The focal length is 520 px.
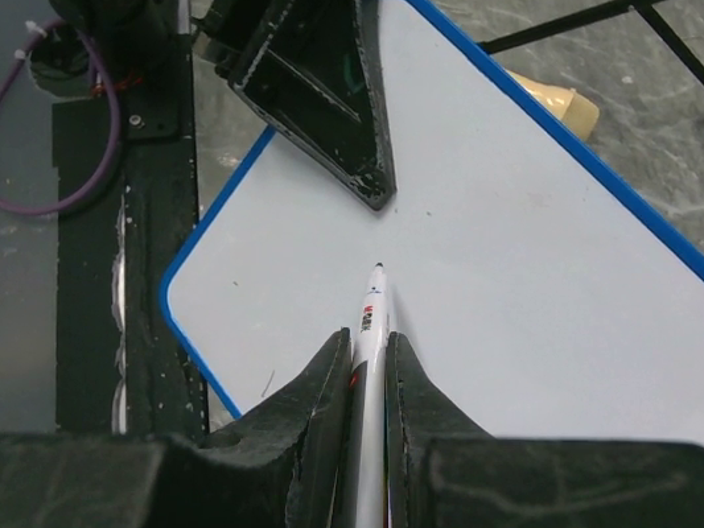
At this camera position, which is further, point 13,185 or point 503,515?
point 13,185

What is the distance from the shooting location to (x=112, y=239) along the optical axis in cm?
46.8

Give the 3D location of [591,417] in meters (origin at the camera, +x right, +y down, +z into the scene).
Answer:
(0.093, 0.060, 0.192)

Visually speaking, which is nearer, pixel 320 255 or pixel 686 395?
pixel 686 395

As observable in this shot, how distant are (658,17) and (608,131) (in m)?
0.11

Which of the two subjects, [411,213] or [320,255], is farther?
[320,255]

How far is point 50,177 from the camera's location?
48.5 cm

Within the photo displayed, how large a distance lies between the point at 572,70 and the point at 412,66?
1.231 feet

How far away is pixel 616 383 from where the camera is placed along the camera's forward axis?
189mm

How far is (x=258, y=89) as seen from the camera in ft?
0.75

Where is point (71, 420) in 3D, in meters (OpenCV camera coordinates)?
(-0.224, 0.126, 0.425)

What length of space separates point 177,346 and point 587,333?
34.6 centimetres

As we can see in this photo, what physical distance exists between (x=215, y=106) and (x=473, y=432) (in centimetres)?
48.9

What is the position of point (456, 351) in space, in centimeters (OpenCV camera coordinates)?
(4.4, 3.7, 21.6)

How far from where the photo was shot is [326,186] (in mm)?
245

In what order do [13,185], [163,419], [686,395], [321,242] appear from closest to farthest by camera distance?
[686,395], [321,242], [163,419], [13,185]

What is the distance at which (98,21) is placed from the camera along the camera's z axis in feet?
1.39

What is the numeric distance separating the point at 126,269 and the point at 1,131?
18.4cm

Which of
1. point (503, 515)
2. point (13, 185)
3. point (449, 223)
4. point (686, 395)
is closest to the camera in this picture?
point (503, 515)

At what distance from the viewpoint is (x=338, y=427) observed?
103 millimetres

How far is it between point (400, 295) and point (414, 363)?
0.11 m

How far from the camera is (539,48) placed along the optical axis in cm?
52.6

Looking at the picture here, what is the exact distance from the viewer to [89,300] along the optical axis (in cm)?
45.3
